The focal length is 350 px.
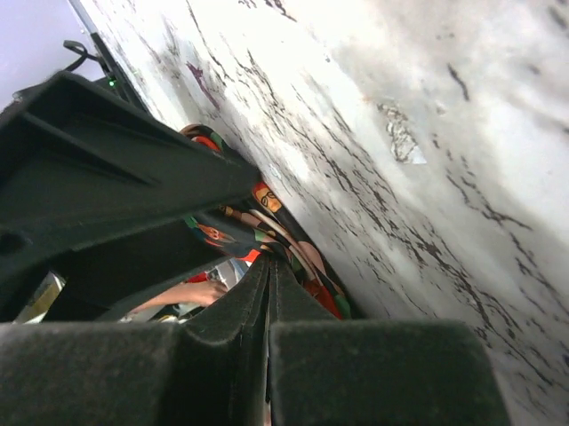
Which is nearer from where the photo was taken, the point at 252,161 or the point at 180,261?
the point at 252,161

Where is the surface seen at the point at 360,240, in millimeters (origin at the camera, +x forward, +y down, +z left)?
(91, 7, -19)

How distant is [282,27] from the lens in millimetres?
72

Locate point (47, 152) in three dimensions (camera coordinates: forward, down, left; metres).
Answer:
(0.120, -0.022, 0.083)

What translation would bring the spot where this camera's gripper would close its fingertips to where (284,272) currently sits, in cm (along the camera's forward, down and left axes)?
(-3.2, 0.0, -0.5)

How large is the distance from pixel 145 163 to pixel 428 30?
107mm

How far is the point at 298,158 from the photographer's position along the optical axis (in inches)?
3.90

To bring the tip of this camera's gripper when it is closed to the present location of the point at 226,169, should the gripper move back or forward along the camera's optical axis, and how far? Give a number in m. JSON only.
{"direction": "back", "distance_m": 0.018}

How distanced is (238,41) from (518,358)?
9.5 cm

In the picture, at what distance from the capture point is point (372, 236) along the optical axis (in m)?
0.084

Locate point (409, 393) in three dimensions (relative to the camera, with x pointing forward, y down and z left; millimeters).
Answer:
(30, 15, -11)

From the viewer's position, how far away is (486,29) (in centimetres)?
3.7

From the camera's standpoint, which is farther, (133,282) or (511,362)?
(133,282)

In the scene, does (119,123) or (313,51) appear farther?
(119,123)

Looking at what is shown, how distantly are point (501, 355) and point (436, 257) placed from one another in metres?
0.021

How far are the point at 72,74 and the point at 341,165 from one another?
106mm

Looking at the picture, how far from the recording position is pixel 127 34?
24.9cm

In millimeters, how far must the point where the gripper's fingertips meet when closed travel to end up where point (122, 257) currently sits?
79

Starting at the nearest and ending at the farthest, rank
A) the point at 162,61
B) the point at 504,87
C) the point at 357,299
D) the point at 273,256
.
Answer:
1. the point at 504,87
2. the point at 357,299
3. the point at 273,256
4. the point at 162,61

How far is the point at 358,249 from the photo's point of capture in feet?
0.311

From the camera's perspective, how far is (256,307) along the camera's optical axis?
89 mm

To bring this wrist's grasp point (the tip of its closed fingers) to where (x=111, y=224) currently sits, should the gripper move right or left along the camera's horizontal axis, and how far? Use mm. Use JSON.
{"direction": "left", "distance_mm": 51}

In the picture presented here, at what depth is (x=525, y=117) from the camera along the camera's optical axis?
3.8 centimetres

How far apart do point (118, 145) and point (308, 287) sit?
8.7 cm

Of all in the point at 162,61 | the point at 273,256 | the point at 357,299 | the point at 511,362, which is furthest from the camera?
the point at 162,61

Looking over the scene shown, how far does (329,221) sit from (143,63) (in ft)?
0.729

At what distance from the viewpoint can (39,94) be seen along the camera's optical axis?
0.380 feet
